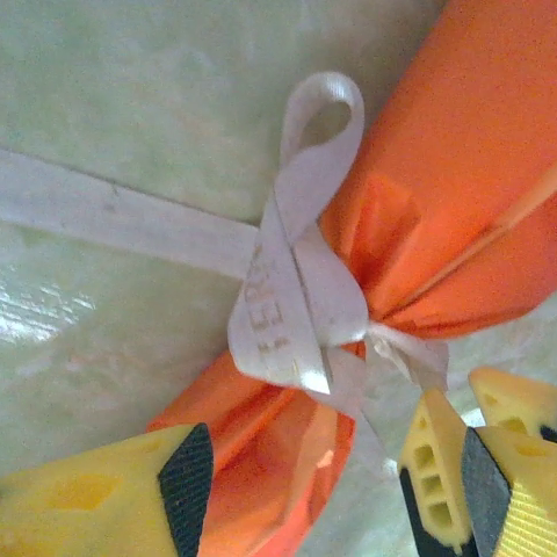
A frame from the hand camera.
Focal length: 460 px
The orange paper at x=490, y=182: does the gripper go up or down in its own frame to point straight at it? Up.
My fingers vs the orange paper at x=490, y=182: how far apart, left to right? Right by 56 millimetres.
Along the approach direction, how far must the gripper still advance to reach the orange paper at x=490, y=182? 97 millimetres.
